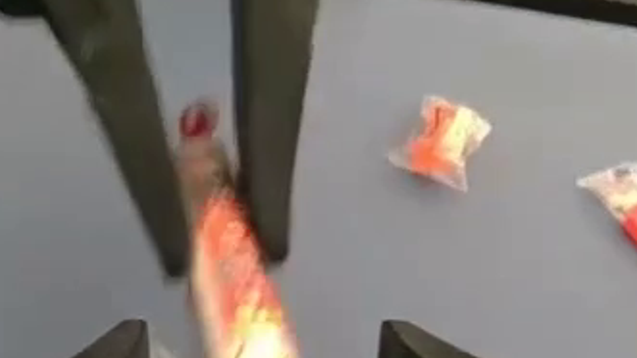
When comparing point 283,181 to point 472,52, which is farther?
point 472,52

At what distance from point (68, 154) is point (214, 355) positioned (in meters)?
0.17

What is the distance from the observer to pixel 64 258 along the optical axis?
198mm

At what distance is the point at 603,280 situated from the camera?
0.28 metres

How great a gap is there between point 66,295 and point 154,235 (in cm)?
10.9

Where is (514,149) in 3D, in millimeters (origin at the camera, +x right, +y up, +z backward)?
(94, 14, -332)

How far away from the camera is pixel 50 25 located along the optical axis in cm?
10.0

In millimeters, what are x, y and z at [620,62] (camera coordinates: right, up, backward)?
(186, 71, -438)

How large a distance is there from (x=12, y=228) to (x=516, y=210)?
21.4 centimetres

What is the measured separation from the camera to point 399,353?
0.317ft

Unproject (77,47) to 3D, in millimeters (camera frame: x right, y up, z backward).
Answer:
(-39, 21, -97)

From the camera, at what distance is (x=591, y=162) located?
34.5 centimetres

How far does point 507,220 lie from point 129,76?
0.22 metres

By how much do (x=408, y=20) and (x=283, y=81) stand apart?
310mm

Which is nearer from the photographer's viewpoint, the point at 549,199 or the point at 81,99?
the point at 81,99

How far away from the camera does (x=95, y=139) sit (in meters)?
0.24

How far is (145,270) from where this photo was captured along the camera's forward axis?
8.10 inches

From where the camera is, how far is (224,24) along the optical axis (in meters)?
0.34

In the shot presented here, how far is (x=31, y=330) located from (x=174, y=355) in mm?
45

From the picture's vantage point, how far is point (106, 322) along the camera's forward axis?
0.609 feet

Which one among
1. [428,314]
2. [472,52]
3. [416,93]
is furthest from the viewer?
[472,52]

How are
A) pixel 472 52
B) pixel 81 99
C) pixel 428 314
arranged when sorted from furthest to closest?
pixel 472 52 > pixel 81 99 > pixel 428 314

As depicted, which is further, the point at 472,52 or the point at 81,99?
the point at 472,52
